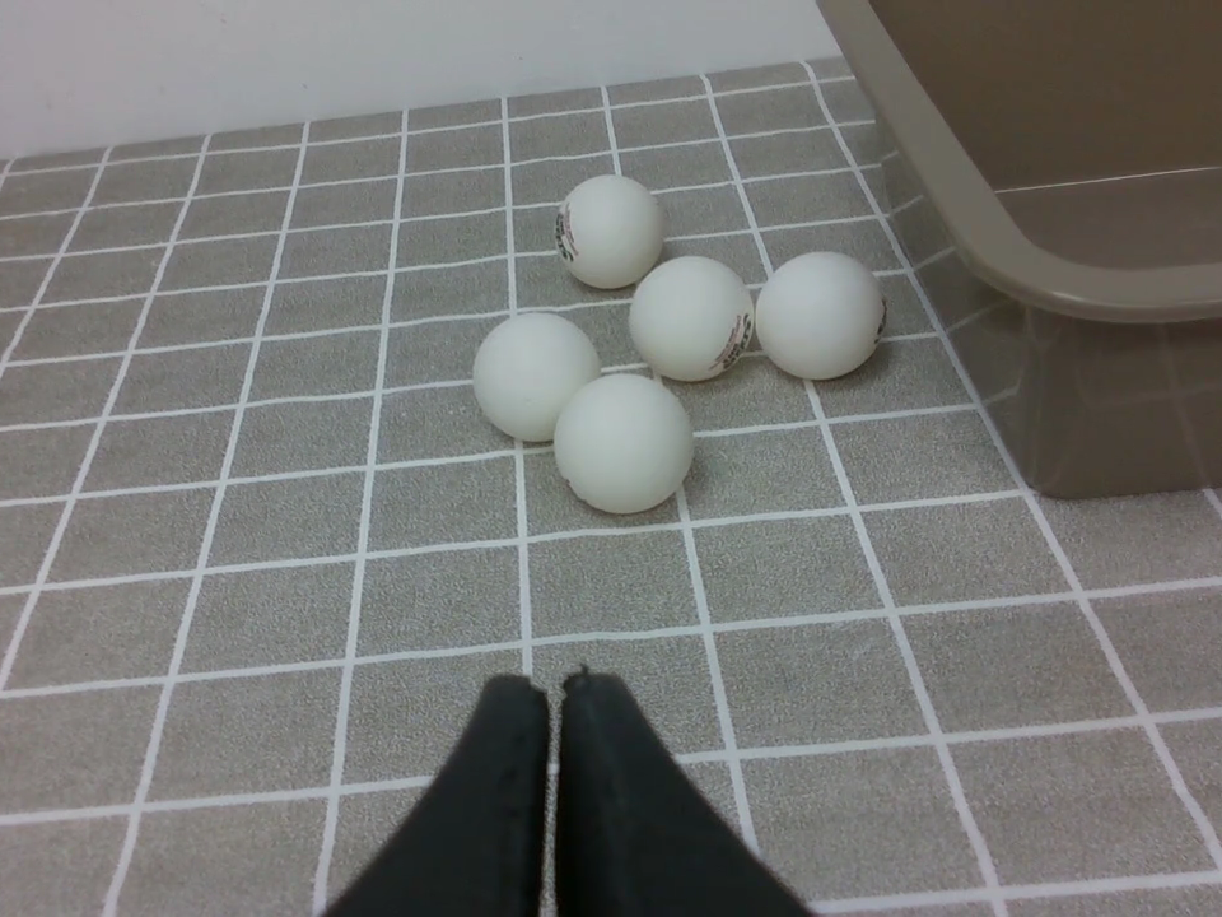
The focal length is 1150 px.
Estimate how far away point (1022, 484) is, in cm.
33.1
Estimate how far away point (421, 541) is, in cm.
33.1
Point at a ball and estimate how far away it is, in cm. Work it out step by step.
Location: (690, 303)
Edge pixels: (647, 362), (735, 274)
Size in the image = √((735 − 647)² + (362 − 274)²) = 124 px
Physical size ≈ 4.0 cm
Depth = focal length × physical size / size in the image = 1150 × 4.0 / 124 = 37.1 cm
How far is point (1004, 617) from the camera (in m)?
0.296
